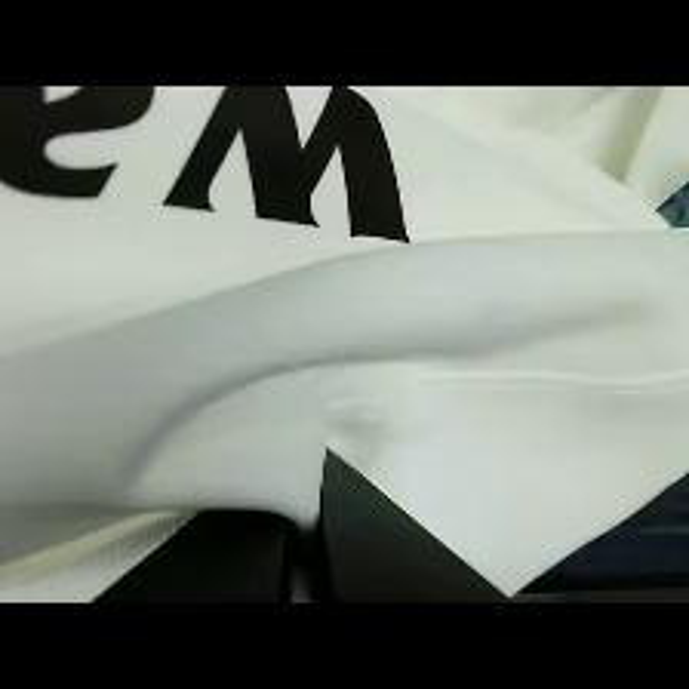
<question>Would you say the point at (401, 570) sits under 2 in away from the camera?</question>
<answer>nope</answer>
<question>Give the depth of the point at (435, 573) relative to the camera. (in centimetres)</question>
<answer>approx. 11.8 cm</answer>
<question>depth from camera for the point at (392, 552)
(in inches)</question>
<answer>approx. 4.9 in</answer>
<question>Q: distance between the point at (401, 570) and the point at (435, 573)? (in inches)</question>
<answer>approx. 0.2 in</answer>
